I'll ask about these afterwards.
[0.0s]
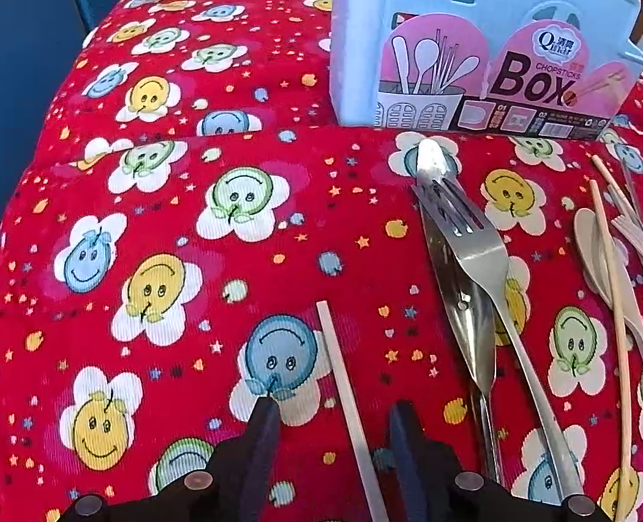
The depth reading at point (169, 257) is fifteen centimetres.
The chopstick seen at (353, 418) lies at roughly twelve centimetres from the camera.
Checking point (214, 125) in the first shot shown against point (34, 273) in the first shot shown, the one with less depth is point (34, 273) in the first shot shown.
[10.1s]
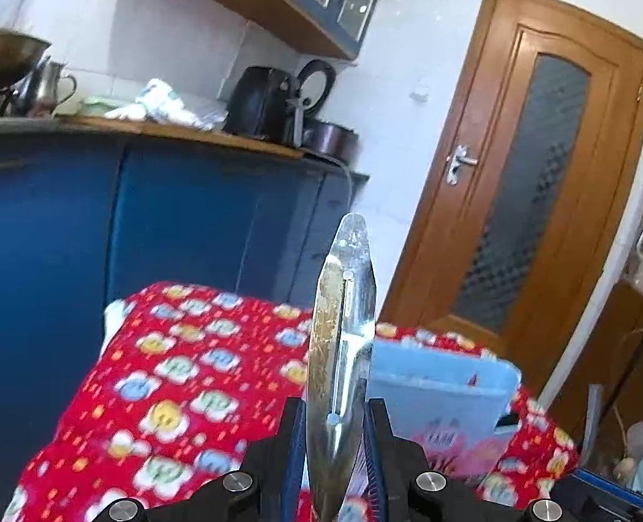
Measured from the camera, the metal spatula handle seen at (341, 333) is thirteen centimetres away.
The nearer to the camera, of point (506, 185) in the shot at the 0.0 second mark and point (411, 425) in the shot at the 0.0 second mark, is point (411, 425) in the shot at the 0.0 second mark.
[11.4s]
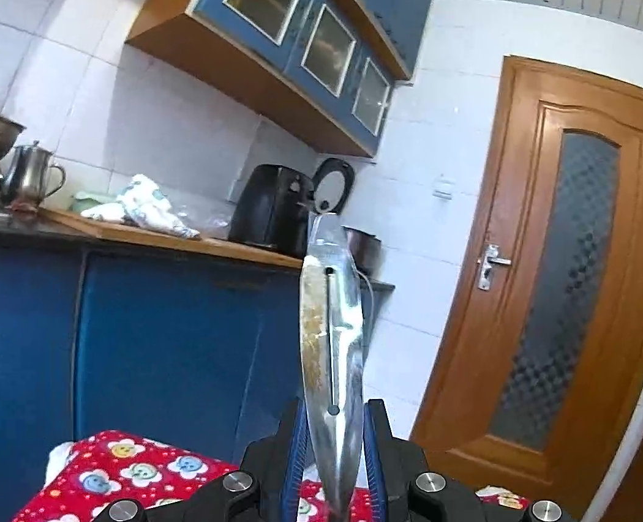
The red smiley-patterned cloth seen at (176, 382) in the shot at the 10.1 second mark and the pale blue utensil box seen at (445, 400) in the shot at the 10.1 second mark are twenty-four centimetres apart.
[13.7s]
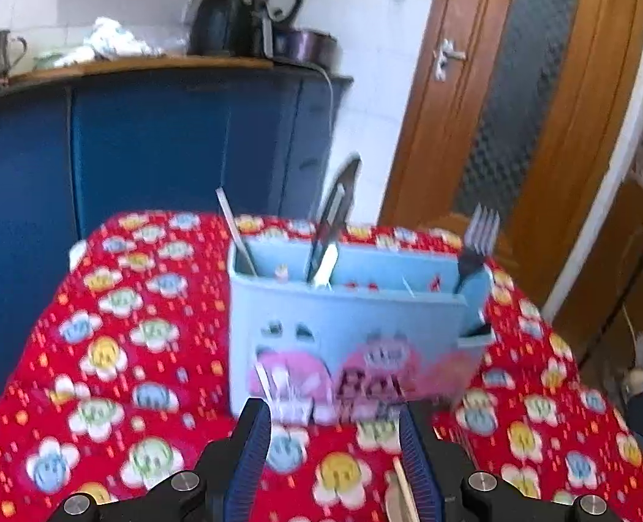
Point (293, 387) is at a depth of twenty-three centimetres.
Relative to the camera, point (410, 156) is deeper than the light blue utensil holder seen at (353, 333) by one hundred thirty centimetres.
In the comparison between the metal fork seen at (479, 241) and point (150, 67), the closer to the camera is the metal fork seen at (479, 241).
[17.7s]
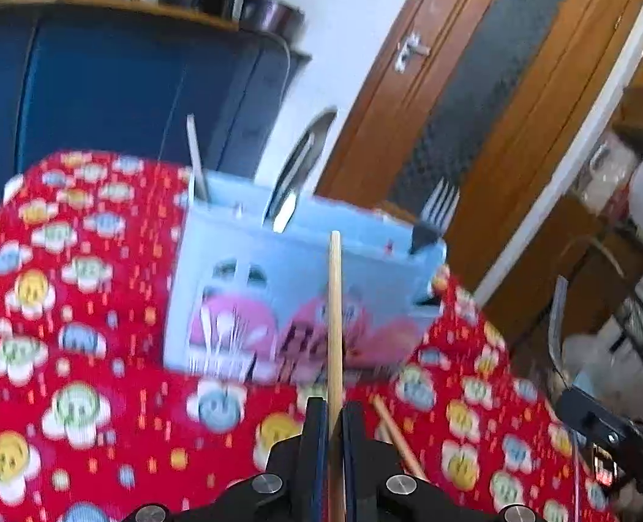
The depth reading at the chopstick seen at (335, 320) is fourteen centimetres.
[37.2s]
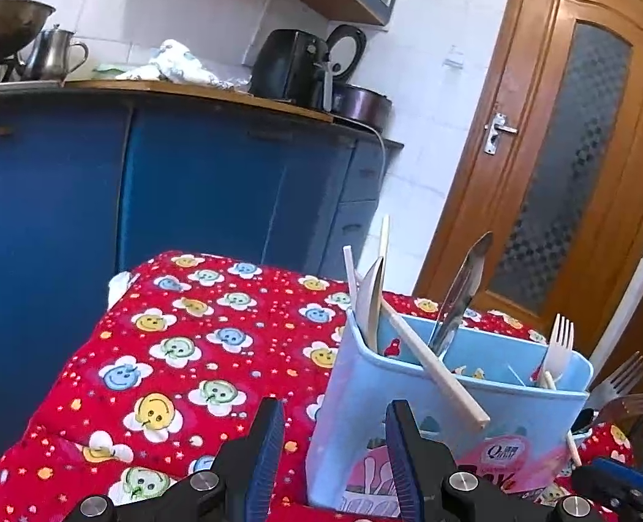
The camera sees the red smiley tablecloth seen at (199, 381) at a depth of twenty-six centimetres.
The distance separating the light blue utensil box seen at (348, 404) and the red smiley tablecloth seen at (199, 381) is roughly fourteen centimetres.
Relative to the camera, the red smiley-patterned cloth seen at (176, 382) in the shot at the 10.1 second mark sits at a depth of thirty-two centimetres.
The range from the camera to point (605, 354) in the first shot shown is thirteen centimetres.
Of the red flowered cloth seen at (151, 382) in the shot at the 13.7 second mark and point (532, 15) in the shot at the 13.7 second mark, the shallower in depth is the red flowered cloth seen at (151, 382) in the shot at the 13.7 second mark.
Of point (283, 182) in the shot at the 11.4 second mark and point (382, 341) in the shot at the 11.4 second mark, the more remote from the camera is point (382, 341) in the shot at the 11.4 second mark.
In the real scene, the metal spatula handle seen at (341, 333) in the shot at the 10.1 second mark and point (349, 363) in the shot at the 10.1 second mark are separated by one centimetre, point to point.
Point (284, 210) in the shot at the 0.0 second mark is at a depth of sixteen centimetres.
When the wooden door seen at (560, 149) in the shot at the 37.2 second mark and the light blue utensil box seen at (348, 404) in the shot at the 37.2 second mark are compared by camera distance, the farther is the wooden door.
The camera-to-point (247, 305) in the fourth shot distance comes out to twenty-one centimetres.
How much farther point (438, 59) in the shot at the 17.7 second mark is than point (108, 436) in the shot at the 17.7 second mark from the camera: one hundred fifteen centimetres.
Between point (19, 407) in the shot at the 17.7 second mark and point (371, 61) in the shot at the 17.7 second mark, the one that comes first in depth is point (19, 407) in the shot at the 17.7 second mark.
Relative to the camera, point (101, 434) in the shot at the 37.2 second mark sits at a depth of twenty centimetres.
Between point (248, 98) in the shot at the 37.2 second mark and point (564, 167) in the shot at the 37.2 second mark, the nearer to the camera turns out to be point (248, 98) in the shot at the 37.2 second mark.
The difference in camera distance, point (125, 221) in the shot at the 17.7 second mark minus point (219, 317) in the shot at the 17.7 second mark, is twelve centimetres.
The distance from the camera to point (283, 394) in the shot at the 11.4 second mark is one hundred six centimetres.
